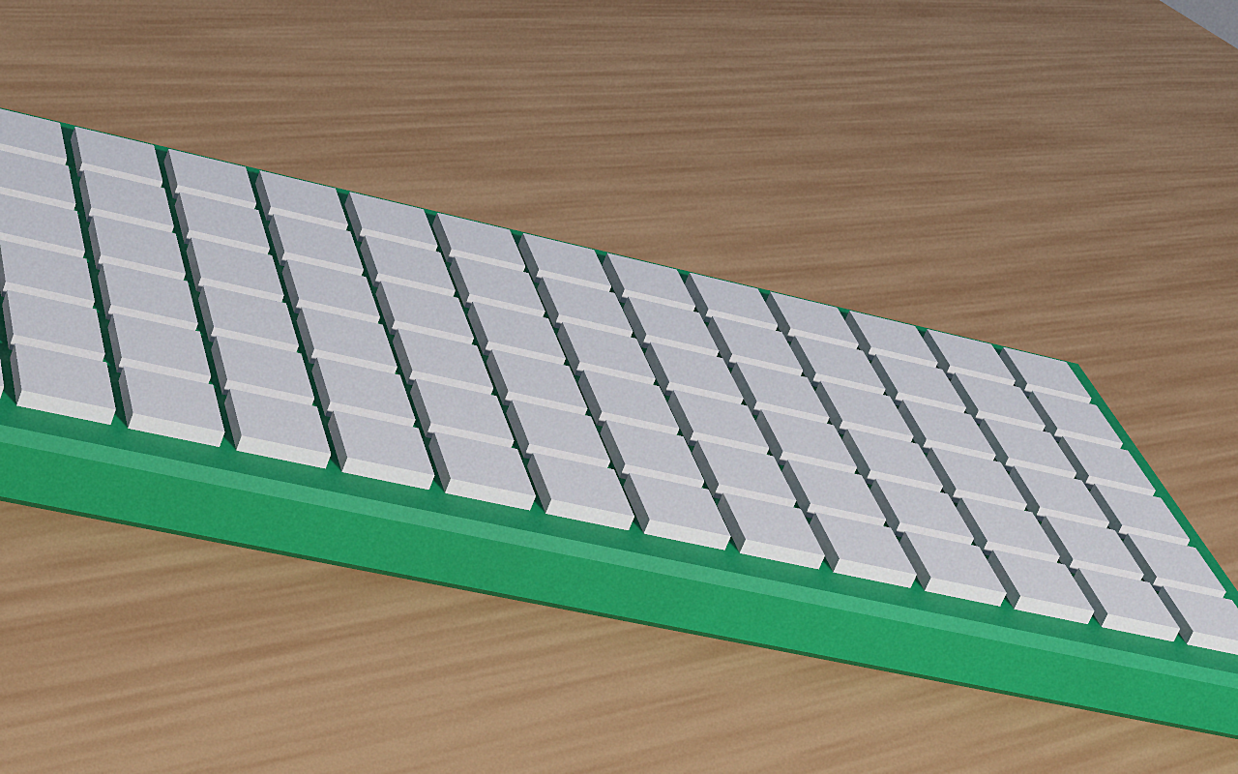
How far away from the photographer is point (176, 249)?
605 mm

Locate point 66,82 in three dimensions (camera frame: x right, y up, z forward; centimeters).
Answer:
(-11.8, 6.5, 69.8)

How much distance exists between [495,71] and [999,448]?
0.636 feet

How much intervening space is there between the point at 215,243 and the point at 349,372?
46 millimetres

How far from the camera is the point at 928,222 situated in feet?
2.681

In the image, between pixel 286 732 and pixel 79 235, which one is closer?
pixel 286 732

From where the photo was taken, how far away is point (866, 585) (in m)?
0.594

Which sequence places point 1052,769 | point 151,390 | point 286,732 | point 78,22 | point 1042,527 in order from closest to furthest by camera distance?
1. point 286,732
2. point 151,390
3. point 1052,769
4. point 1042,527
5. point 78,22

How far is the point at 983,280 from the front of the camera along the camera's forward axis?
795 mm

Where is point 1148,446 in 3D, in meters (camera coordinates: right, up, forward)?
(0.120, -0.013, 0.740)

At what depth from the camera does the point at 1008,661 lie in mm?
601

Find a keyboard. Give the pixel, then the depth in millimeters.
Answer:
[582, 432], 600 millimeters

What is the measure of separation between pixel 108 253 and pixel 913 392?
175 mm

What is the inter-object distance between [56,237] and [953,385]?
0.657ft

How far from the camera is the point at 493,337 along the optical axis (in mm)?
622

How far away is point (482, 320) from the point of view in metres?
0.627

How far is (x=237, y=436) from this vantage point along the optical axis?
55.3 centimetres

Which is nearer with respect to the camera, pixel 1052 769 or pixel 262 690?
pixel 262 690
